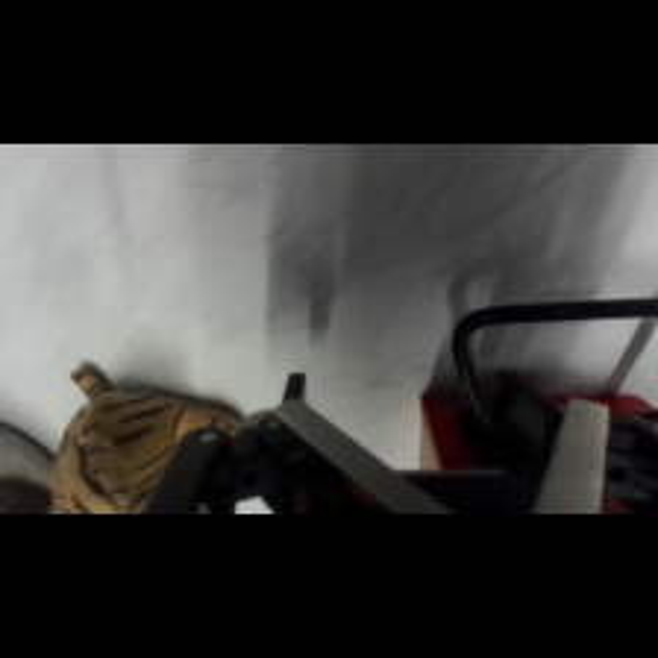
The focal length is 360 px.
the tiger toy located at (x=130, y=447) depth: 7.4 inches
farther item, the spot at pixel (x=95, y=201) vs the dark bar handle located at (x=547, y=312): the spot at pixel (x=95, y=201)
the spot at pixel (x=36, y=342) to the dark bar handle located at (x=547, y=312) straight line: 10.6 inches
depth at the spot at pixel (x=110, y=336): 8.0 inches
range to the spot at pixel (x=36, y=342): 8.2 inches
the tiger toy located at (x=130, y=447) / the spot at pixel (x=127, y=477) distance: 1.2 inches
